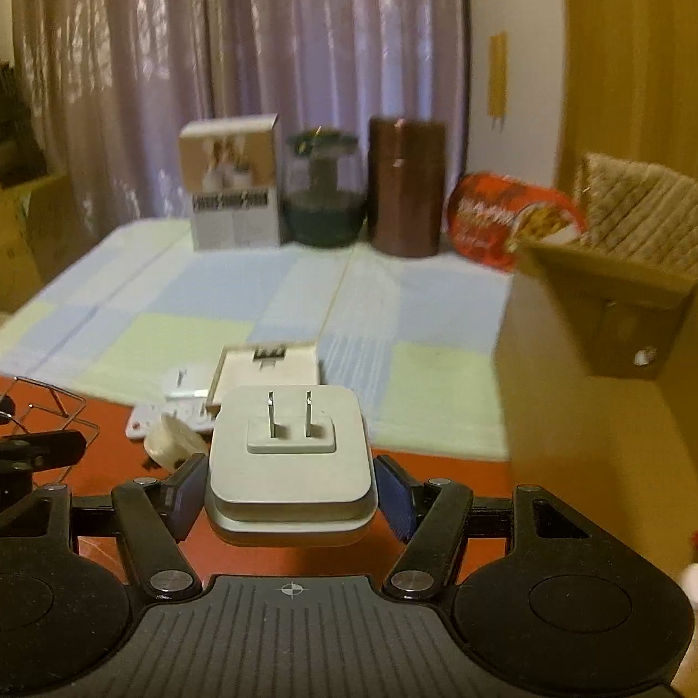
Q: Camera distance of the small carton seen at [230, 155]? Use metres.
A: Estimated at 0.497 m.
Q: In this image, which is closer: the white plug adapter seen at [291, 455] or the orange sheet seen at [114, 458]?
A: the white plug adapter
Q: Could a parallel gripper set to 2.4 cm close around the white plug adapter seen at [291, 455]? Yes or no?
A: No.
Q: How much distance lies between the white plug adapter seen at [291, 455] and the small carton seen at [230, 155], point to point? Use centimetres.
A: I'd say 48.9 cm.
